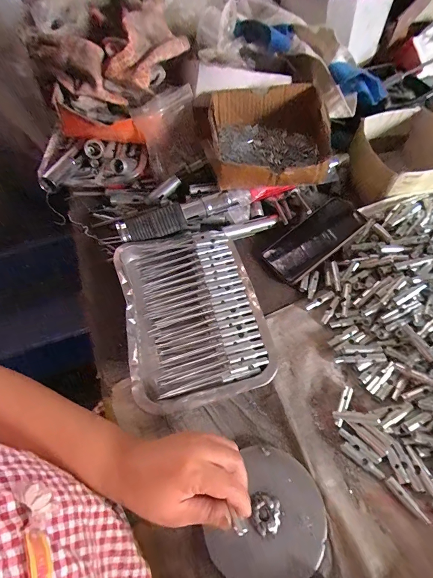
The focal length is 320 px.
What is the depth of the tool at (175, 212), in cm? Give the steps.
Opposite edges: (118, 233), (252, 198)
Physical span parallel to the image plane: about 22.1 cm
Span in pixels = sqrt((252 - 118)^2 + (233 - 198)^2) = 138 px
Distance from the camera = focal length * physical span / span in pixels = 320 * 22.1 / 138 = 51.2 cm
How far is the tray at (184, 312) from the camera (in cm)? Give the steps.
Opposite edges: (177, 235), (205, 405)
Physical span parallel to the image plane: about 24.2 cm
Span in pixels = sqrt((205 - 177)^2 + (405 - 235)^2) = 172 px
Distance from the camera = focal length * physical span / span in pixels = 320 * 24.2 / 172 = 45.0 cm
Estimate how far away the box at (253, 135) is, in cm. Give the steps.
Opposite edges: (197, 134), (330, 134)
Physical span parallel to the image plane: about 21.0 cm
Span in pixels = 330 - 197 = 133 px
Distance from the camera = focal length * physical span / span in pixels = 320 * 21.0 / 133 = 50.5 cm
